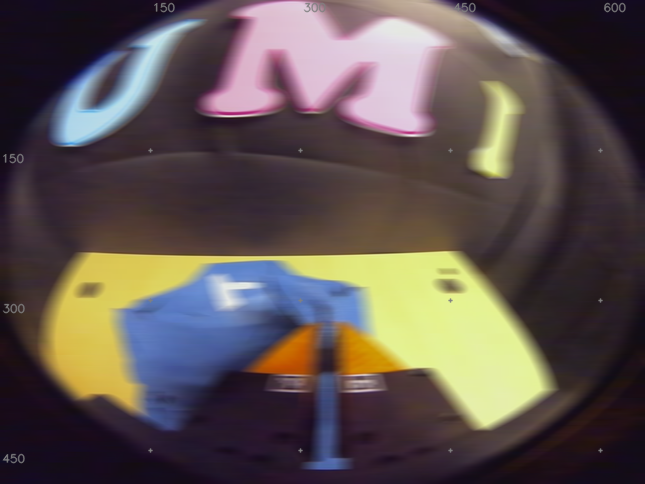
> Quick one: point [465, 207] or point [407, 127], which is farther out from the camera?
Point [465, 207]
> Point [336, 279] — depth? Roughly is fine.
40cm
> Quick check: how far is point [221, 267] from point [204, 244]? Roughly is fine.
7cm
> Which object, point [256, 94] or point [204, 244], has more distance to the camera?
Point [204, 244]
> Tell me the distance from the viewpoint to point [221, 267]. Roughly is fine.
36cm
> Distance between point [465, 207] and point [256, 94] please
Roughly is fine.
49cm
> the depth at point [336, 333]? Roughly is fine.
12cm
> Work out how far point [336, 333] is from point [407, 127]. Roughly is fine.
33cm
